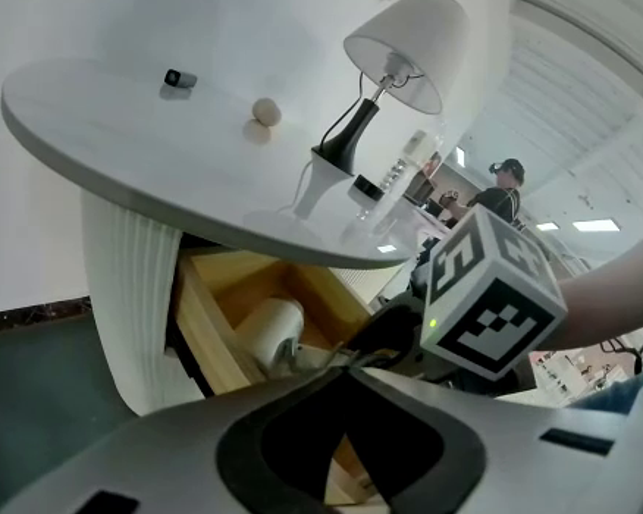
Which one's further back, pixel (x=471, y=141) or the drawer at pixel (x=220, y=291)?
Pixel (x=471, y=141) is the more distant one.

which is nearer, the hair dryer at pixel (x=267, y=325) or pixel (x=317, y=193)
Going with pixel (x=317, y=193).

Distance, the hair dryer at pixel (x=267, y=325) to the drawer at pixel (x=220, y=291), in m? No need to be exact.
Estimated: 0.10 meters.

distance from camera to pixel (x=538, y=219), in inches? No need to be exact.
It's about 114 inches away.

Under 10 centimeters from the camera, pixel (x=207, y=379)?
No

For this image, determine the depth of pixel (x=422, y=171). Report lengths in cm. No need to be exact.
That's 151 centimeters.

